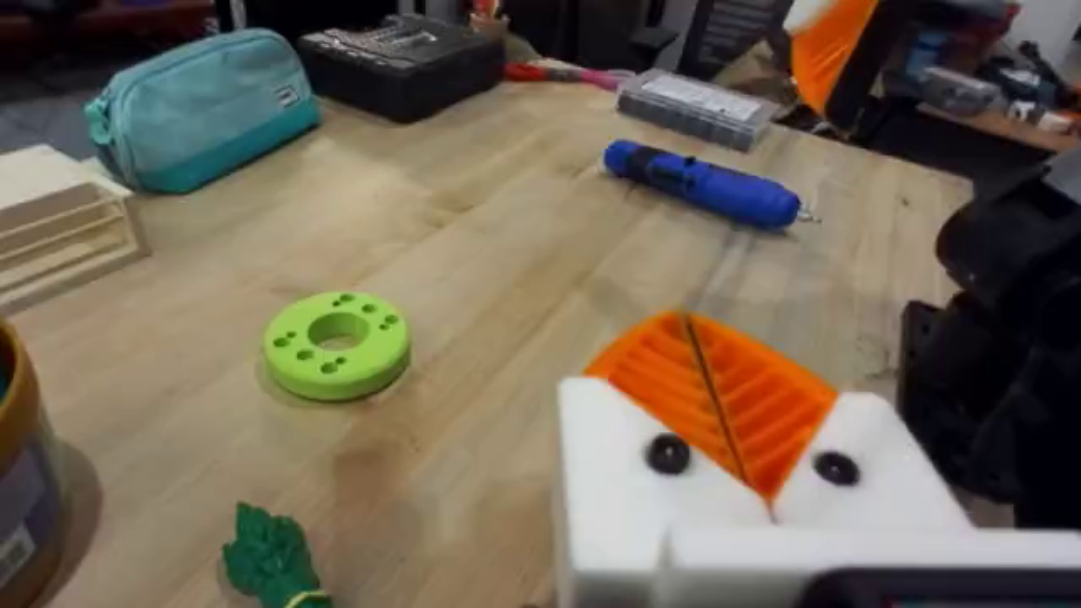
Please work out how wide the blue cylindrical electric screwdriver is. Use cm.
4.0
Estimate the distance between the camera and the blue cylindrical electric screwdriver. Use cm.
60.2
What's the distance between the teal fabric pouch at (200, 108) and the black case at (402, 68) in cm?
22.7
How far does the teal fabric pouch lie from the point of view of this shot in cm?
53.7
How long is it, the blue cylindrical electric screwdriver in cm?
20.2
